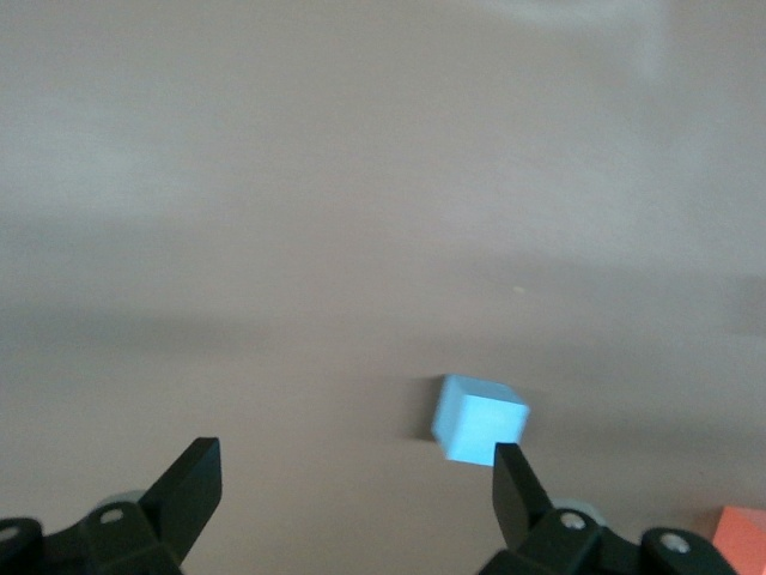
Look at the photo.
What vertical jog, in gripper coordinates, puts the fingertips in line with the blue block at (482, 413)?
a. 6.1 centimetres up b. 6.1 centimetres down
b.
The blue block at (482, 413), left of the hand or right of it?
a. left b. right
b.
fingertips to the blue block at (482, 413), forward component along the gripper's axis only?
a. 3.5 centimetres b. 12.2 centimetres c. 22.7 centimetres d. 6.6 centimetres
c.
